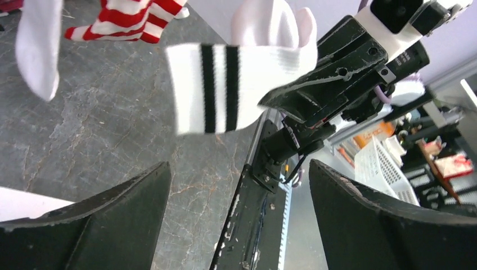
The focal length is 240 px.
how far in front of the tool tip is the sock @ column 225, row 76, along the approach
Approximately 68 mm.

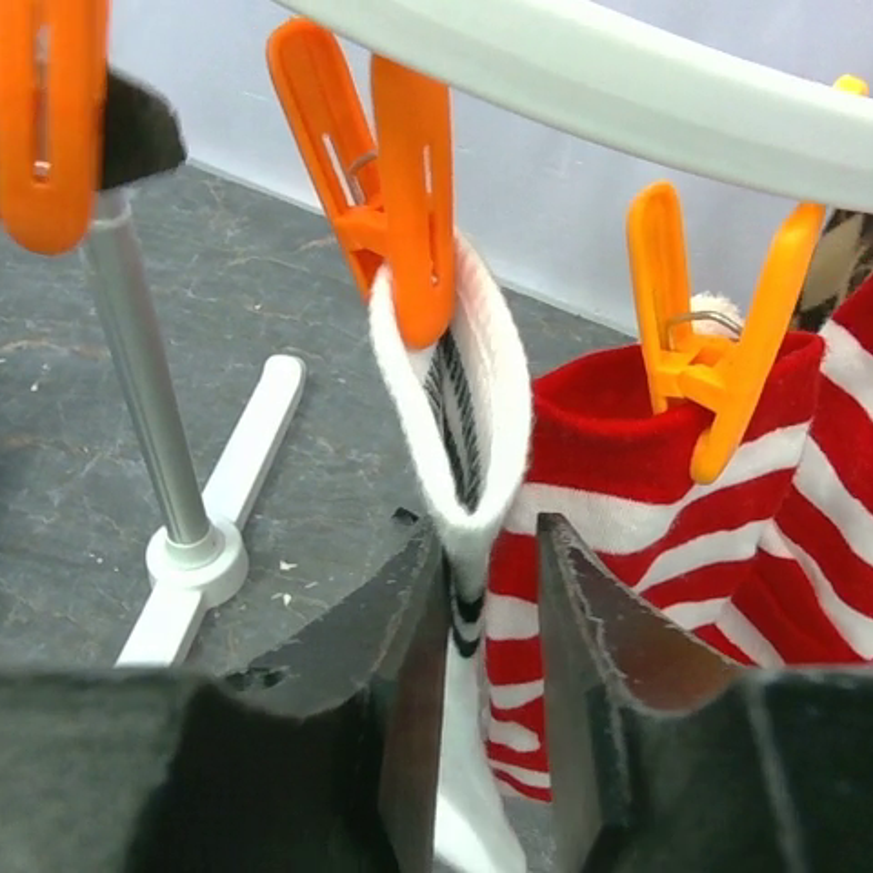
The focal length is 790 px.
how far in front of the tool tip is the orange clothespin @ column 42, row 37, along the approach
Approximately 53 mm.

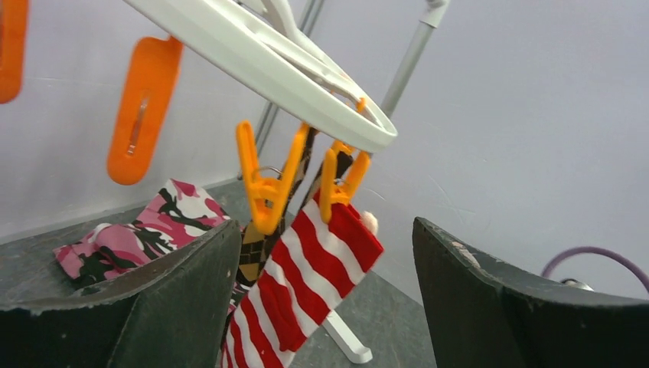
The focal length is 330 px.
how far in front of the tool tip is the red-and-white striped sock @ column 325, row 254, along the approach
Approximately 34 mm.

